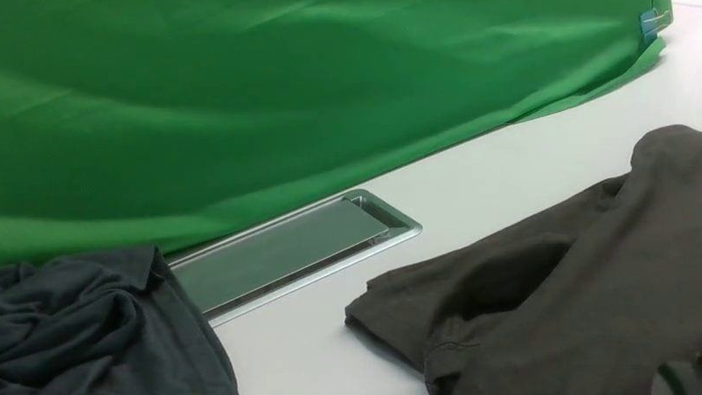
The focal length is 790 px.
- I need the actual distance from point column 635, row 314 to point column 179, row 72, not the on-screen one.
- 0.402 metres
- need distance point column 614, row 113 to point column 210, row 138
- 0.389 metres
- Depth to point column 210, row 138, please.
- 0.674 metres
